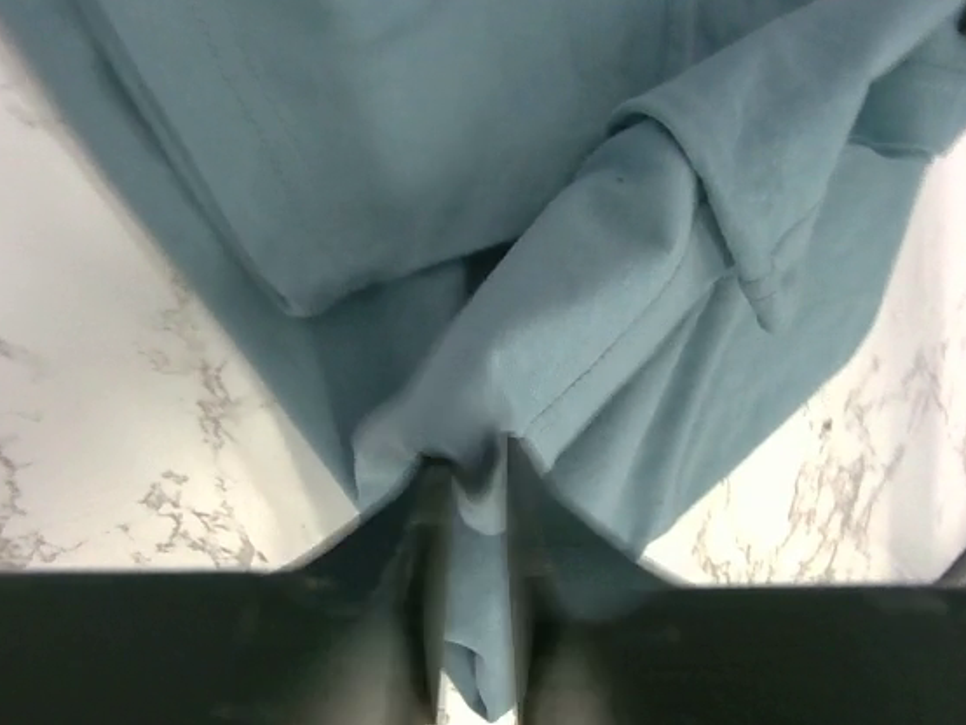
**Question:** How far the fingers are from the cloth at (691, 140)?
**Answer:** 0.089 m.

